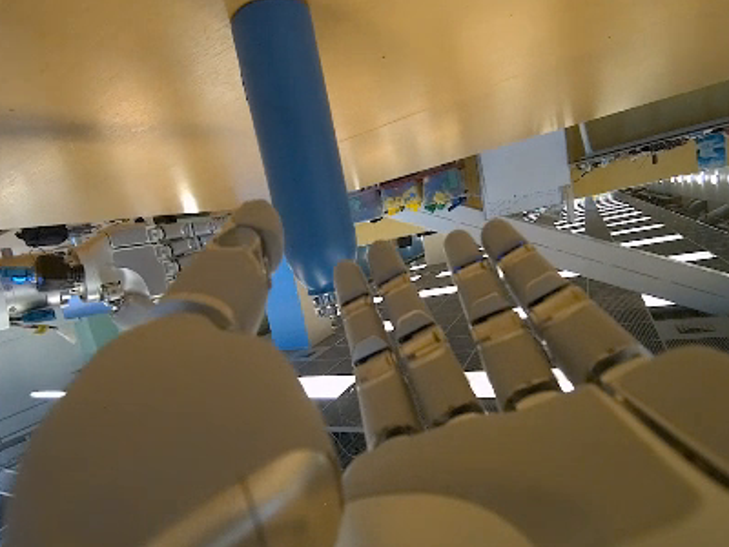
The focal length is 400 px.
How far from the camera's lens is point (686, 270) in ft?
14.25

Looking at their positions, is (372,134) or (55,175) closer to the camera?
(55,175)

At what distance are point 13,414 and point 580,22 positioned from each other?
8472mm

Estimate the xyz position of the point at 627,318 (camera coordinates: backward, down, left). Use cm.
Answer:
(-443.7, 46.0, -285.0)

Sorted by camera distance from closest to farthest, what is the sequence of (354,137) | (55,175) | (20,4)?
(20,4) → (55,175) → (354,137)

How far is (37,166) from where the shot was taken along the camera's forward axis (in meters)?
0.57

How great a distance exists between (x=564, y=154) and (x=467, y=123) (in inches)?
156.17

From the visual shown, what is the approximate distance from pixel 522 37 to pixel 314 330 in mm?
6256

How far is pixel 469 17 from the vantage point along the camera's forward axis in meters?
0.43

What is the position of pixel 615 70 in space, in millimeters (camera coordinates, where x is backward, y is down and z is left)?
(-771, -332, -450)

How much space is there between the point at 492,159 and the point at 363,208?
1.65 metres

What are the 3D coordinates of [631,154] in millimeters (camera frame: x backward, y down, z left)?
(-4484, -1145, -2831)

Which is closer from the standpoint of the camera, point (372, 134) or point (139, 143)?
point (139, 143)

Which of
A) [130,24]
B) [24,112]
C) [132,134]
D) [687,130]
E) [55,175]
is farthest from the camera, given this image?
[687,130]

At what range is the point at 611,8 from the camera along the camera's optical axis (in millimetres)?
503

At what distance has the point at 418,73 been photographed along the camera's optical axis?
56.0cm

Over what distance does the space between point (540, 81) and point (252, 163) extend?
553 millimetres

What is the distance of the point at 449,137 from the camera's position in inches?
41.34

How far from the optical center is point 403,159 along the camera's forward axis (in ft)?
4.12

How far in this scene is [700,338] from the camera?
3670 mm

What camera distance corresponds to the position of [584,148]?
14.424 feet

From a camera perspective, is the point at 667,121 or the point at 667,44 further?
the point at 667,121

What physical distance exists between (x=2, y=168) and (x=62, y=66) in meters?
0.31
